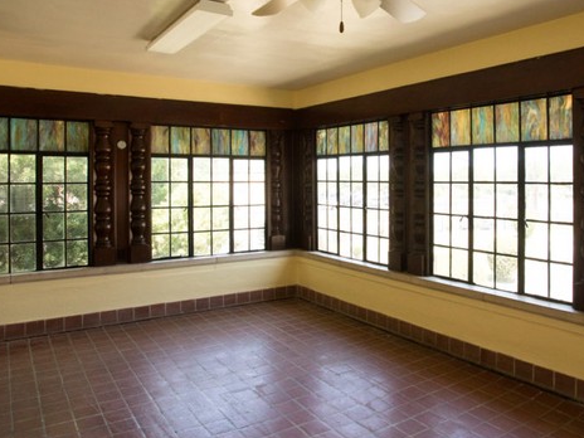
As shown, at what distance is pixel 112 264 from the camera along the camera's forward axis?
20.4 feet

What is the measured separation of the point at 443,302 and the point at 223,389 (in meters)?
2.17

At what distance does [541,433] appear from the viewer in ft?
10.8

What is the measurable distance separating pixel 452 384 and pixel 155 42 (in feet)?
12.7

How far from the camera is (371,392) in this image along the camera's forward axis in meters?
4.07

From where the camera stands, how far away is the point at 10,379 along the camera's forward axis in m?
4.71

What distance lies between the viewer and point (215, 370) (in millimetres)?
4669

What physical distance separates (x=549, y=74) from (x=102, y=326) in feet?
17.8

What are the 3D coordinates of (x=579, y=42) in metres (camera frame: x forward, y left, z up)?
(3.49, -2.22, 1.36)

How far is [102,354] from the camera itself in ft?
17.2

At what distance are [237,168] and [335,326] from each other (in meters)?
2.61

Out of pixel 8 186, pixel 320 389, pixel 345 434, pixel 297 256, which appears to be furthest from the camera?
pixel 297 256

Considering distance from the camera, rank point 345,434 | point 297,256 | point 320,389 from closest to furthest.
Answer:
1. point 345,434
2. point 320,389
3. point 297,256

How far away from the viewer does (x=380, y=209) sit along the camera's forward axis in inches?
230

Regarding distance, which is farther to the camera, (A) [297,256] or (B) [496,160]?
(A) [297,256]

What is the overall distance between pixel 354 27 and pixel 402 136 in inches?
64.6

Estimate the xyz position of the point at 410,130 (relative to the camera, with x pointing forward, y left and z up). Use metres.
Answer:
(5.18, -1.29, 0.96)

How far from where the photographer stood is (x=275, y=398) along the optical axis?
406 centimetres

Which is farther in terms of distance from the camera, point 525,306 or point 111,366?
point 111,366

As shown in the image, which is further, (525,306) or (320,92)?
(320,92)

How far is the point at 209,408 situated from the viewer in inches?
156

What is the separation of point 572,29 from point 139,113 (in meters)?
4.82

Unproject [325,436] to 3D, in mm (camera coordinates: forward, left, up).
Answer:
(3465, -242, -1442)
